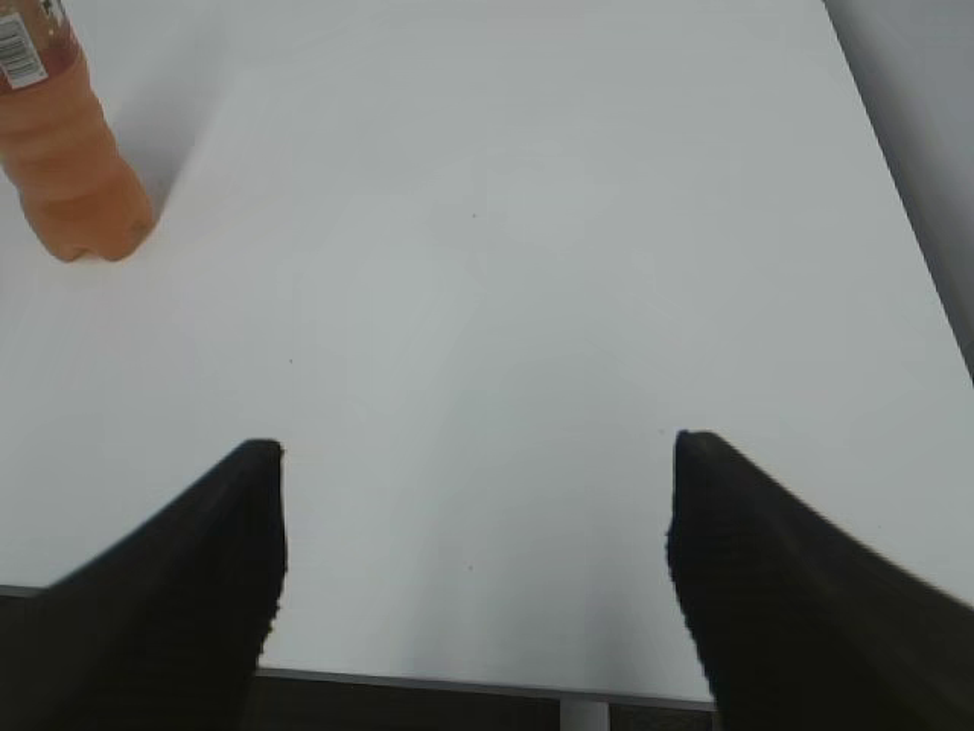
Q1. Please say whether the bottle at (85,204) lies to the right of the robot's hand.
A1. nope

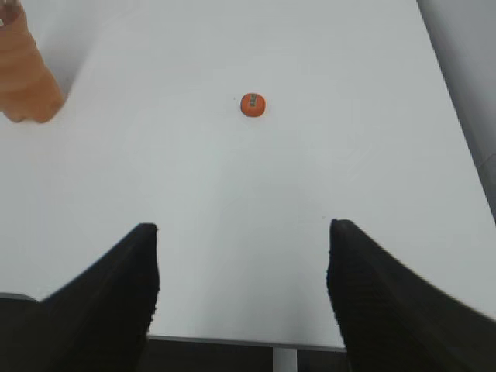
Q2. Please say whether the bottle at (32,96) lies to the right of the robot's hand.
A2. nope

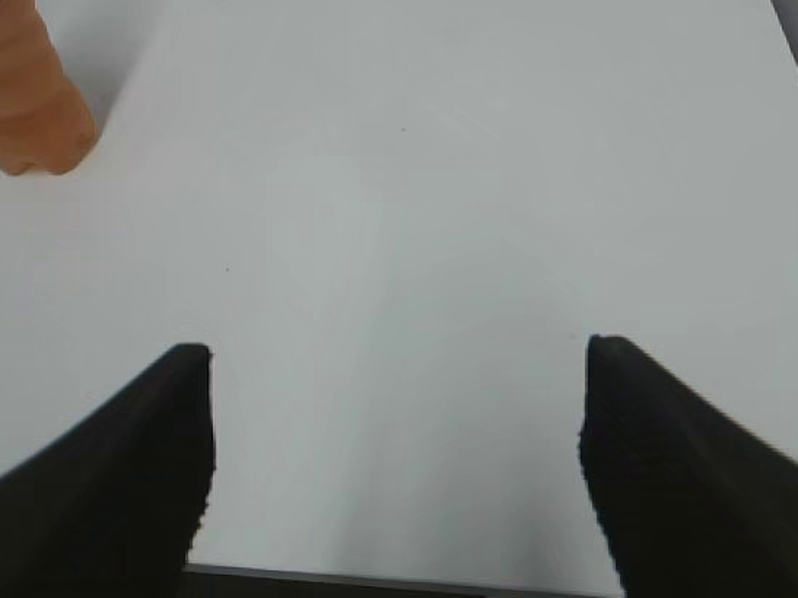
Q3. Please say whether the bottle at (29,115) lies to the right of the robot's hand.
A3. nope

